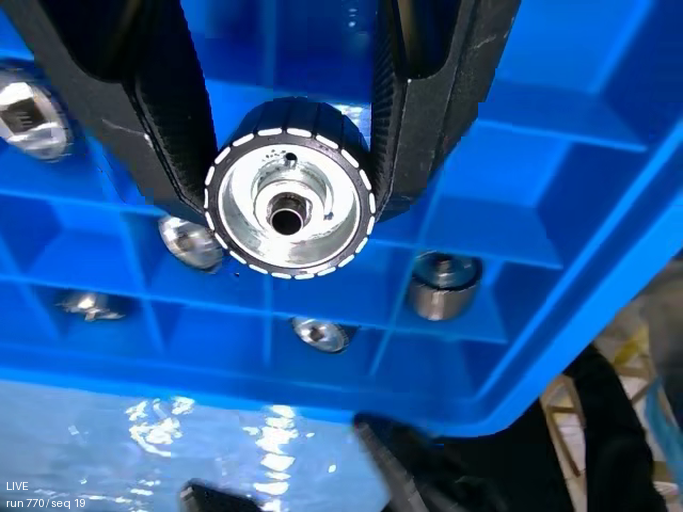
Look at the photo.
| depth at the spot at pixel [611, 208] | 0.12 meters |
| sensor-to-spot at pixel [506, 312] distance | 0.18 meters |
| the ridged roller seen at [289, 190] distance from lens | 0.08 meters |
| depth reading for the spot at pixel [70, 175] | 0.15 meters |
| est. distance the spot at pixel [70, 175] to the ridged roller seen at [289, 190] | 0.11 meters |
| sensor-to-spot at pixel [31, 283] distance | 0.18 meters |
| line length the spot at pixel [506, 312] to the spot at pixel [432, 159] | 0.13 meters |
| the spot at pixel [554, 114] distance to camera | 0.12 meters |
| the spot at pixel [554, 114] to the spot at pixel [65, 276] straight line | 0.19 meters |
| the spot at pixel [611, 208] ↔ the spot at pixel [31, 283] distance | 0.23 meters |
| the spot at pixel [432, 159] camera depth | 0.07 meters |
